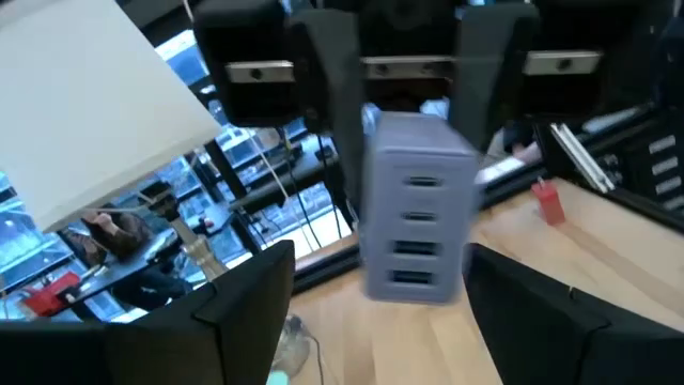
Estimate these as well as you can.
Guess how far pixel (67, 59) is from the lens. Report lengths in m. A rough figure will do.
0.39 m
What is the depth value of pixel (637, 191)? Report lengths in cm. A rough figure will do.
66 cm
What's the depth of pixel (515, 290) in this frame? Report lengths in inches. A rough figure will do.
3 in
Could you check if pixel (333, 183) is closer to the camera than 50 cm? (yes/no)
no
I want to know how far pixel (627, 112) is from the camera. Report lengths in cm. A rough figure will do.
70 cm
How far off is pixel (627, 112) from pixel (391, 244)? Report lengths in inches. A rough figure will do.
33 in
